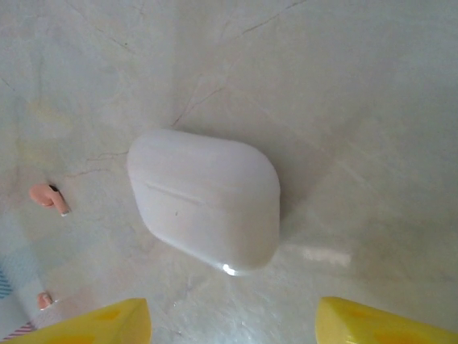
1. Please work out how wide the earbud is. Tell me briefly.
Best guess: 1.7 cm.
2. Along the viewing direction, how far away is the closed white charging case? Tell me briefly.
Close to 9.2 cm.
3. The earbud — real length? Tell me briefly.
2.8 cm or so.
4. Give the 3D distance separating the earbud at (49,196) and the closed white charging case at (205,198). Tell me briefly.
approx 18.2 cm
